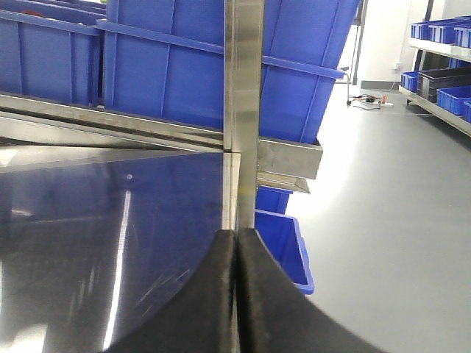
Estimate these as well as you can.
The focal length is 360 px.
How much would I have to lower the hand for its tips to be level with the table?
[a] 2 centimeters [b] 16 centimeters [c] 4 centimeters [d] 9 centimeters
b

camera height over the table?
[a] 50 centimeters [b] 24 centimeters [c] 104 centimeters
b

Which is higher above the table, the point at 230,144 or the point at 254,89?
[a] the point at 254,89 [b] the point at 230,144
a

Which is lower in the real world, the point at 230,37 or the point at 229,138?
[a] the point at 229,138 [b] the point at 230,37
a

